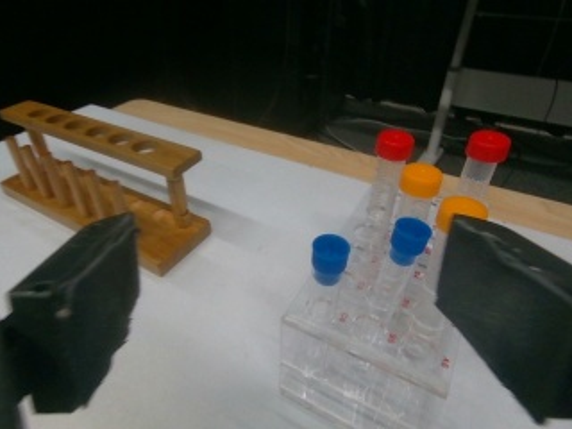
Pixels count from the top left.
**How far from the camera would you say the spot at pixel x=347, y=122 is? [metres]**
2.05

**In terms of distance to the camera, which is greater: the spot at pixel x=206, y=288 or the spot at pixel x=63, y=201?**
spot at pixel x=63, y=201

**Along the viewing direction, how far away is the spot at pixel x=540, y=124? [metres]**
1.91

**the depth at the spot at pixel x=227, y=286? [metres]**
0.31

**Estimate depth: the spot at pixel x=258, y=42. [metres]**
1.50

